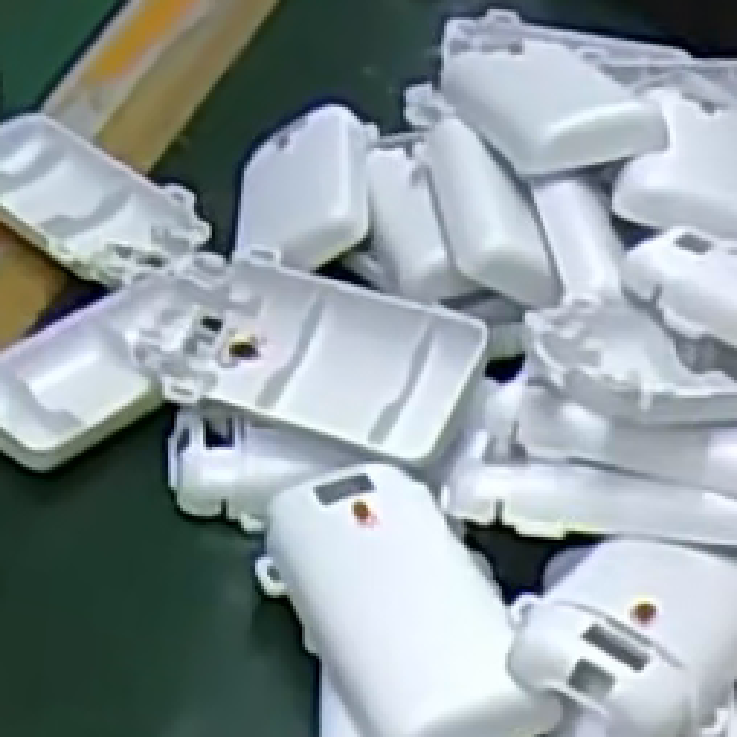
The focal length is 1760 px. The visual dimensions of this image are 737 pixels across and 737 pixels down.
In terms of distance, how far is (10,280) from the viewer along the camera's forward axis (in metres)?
0.556

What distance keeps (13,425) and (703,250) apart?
19.3 centimetres

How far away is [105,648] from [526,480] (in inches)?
4.41

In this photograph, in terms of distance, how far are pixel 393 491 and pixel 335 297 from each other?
0.069 meters

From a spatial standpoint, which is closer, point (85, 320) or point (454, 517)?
point (454, 517)

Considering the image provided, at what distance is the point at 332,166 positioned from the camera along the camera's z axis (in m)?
0.543

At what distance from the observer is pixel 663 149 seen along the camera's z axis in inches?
19.69

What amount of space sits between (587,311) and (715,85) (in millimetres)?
184

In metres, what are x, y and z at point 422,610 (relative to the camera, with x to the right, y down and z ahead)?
(0.012, 0.056, 0.404)

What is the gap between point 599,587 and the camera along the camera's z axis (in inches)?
16.61

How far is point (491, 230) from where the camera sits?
0.484m

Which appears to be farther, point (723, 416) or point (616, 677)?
point (723, 416)

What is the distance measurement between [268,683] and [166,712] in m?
0.026

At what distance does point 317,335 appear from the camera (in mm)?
479

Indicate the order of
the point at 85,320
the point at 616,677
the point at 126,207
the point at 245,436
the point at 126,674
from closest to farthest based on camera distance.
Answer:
the point at 616,677 < the point at 126,674 < the point at 245,436 < the point at 85,320 < the point at 126,207

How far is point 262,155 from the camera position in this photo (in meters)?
0.575

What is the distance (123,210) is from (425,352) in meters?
0.154

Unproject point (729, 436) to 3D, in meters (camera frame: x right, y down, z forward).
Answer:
(0.087, 0.016, 0.427)

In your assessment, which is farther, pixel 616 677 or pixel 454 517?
pixel 454 517

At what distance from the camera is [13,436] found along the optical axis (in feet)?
1.586

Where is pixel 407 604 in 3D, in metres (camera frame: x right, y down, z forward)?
(0.009, 0.055, 0.407)

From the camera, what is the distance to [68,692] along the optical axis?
420 millimetres

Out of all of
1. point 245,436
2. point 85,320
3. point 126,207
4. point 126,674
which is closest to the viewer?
point 126,674
